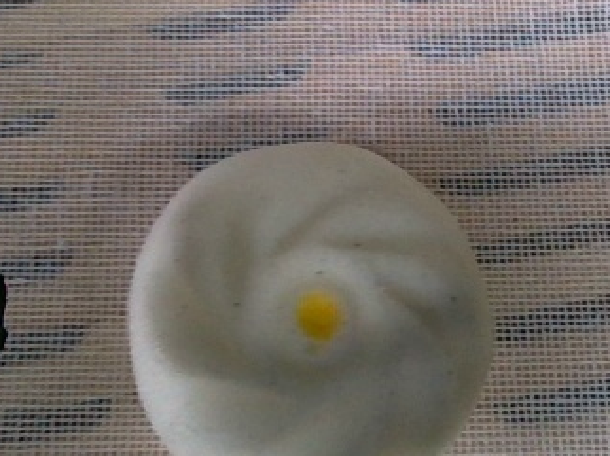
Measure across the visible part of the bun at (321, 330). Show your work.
Real size ≈ 5.1 cm
Edges: (131, 330), (491, 330)
Apparent size = 491 - 131 = 360 px
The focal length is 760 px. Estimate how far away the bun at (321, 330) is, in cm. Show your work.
Depth = focal length × real size / apparent size = 760 × 5.1 / 360 = 10.8 cm
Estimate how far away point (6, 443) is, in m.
0.127
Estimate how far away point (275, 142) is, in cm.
14.2
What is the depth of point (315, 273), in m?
0.102
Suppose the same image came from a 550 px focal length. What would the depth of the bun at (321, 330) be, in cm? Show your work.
Depth = focal length × real size / apparent size = 550 × 5.1 / 360 = 7.8 cm
